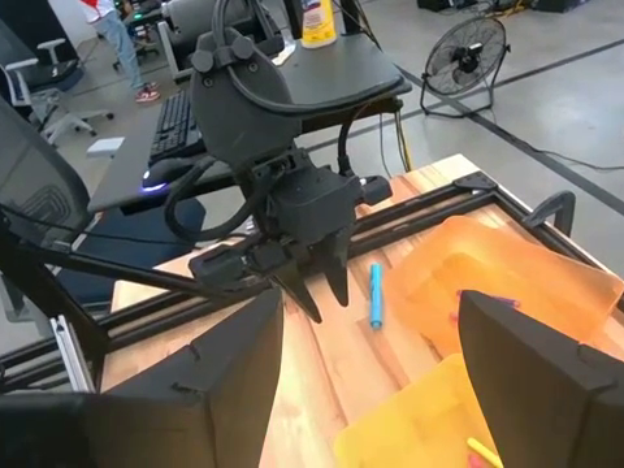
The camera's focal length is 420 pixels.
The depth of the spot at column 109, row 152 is 154 centimetres.
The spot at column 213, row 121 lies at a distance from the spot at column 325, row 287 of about 48 centimetres.
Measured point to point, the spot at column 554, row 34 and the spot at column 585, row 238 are 273 centimetres apart.
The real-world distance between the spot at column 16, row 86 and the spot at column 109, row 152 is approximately 330 centimetres.
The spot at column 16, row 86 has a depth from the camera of 397 centimetres.
